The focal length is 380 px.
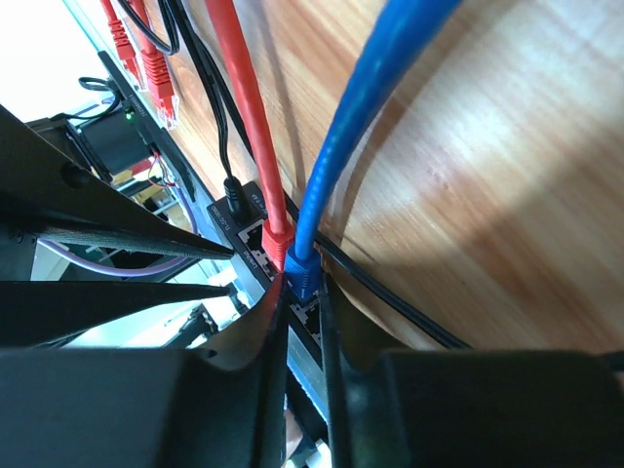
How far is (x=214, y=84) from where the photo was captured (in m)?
0.130

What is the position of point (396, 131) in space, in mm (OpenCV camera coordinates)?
(15, -17, 65)

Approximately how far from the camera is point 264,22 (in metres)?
0.083

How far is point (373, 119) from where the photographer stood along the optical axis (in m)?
0.063

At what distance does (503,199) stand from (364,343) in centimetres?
4.4

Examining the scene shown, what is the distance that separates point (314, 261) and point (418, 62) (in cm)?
8.3

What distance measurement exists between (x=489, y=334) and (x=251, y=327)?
0.054 meters

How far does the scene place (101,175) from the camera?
1.321 ft

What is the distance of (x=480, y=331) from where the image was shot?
3.05 inches

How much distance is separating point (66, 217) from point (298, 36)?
0.275 ft

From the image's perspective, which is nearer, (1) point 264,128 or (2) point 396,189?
(2) point 396,189

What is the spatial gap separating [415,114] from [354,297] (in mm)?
92

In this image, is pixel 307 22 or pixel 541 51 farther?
pixel 307 22

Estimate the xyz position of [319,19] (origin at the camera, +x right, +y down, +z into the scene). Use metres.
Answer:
(0.002, -0.037, 0.066)

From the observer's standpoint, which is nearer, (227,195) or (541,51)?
(541,51)

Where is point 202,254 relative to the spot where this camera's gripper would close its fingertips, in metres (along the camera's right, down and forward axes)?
(-0.043, -0.011, 0.009)

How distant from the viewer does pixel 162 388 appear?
3.2cm

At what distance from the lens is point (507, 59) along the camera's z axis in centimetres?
4.1

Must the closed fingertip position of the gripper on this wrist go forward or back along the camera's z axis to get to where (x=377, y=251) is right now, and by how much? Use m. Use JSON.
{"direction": "back", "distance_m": 0.050}

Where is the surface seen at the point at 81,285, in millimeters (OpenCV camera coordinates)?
(-67, 16, 111)

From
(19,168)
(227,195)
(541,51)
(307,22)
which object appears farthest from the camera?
(227,195)

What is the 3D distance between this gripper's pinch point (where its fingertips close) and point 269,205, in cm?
4.4

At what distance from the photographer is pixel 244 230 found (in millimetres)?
164

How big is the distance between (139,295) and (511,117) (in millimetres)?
124

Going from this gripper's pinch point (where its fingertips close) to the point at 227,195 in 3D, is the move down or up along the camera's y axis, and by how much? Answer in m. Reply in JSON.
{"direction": "up", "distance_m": 0.035}

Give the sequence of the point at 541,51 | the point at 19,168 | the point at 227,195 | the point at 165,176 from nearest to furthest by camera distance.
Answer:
the point at 541,51
the point at 19,168
the point at 227,195
the point at 165,176

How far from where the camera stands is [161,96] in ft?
0.634
